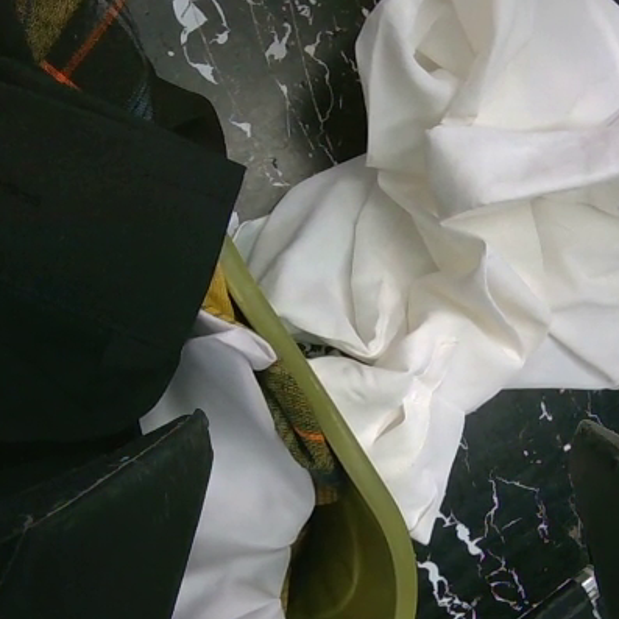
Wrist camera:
Which side of the frame should the arm head for if it wants to touch the black garment located at 47,256: right or left?

left

Pushing the black garment located at 47,256 from its right side in the image, would it travel toward the middle or the edge of the photo?

the edge

